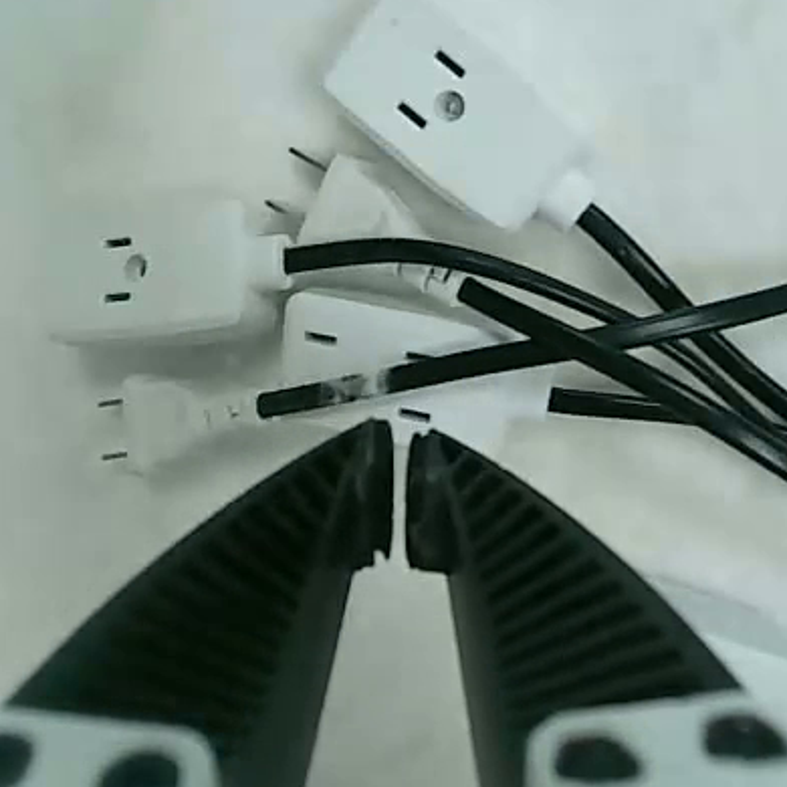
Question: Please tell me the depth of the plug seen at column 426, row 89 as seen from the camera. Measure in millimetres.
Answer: 168 millimetres.

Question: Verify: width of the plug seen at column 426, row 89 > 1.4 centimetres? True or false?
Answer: True.

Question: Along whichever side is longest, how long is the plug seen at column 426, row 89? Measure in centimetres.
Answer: 5.4 centimetres.

